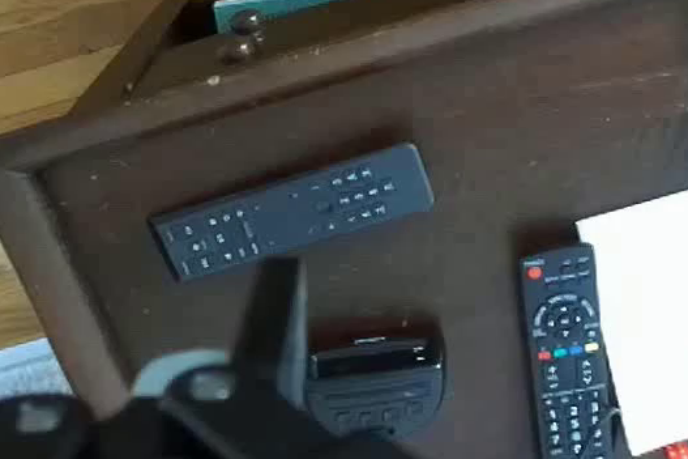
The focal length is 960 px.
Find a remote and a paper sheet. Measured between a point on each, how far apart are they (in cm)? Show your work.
Remote: pixel (559, 273), depth ~ 63.2 cm
Paper sheet: pixel (687, 254), depth ~ 64.6 cm
Gap in the image plane ~ 9.0 cm
Depth gap = 64.6 - 63.2 = 1.4 cm
Straight-line distance = sqrt(gap in the image plane**2 + depth gap**2) = sqrt(9.0**2 + 1.4**2) = 9.1 cm
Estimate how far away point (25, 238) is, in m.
0.592
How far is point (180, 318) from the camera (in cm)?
64.8
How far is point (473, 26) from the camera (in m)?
0.577
